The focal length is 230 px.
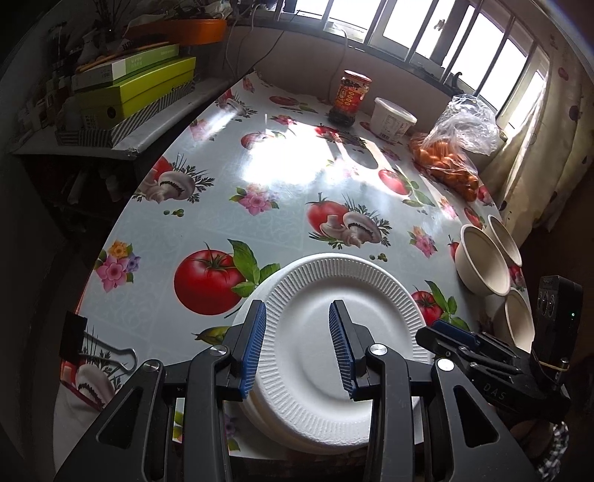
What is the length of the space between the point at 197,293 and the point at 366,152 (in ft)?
1.324

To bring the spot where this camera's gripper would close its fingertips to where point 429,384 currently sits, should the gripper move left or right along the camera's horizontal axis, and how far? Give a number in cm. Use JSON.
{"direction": "right", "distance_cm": 4.8}

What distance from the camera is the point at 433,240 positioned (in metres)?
0.318

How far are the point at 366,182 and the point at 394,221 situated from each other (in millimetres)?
83

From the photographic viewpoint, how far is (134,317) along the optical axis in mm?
161

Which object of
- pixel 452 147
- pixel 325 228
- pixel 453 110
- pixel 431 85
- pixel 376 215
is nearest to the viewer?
pixel 325 228

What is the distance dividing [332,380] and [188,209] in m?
0.231

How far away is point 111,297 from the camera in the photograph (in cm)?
16.2

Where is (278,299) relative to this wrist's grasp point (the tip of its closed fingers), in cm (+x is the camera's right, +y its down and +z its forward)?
(-1.3, 0.5, 4.6)

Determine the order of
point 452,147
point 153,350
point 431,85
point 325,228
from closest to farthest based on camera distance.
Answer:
point 153,350, point 325,228, point 452,147, point 431,85

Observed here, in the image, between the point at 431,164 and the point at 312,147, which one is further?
the point at 431,164

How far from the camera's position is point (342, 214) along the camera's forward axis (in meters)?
0.293

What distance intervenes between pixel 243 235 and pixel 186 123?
0.390 m

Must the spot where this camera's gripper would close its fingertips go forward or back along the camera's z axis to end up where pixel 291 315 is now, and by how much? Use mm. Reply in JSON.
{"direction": "forward", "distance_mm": 50}

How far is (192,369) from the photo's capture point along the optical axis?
0.065 m

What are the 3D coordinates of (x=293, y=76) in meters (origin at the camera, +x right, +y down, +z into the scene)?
(-0.007, -0.524, 0.548)

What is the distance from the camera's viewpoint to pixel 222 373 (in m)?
0.070

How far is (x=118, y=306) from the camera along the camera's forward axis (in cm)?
16.0

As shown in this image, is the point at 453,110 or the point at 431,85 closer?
the point at 453,110

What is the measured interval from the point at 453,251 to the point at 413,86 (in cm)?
56.9

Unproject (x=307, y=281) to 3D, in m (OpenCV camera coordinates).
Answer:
(0.010, 0.028, 0.194)

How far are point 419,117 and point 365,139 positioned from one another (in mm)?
340

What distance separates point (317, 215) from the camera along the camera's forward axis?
28.1 centimetres

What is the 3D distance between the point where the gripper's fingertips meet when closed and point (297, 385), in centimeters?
7.3

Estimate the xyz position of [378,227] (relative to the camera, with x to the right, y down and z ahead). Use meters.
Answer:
(0.113, -0.029, 0.296)

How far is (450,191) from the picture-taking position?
0.455 metres

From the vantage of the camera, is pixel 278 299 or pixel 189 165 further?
pixel 189 165
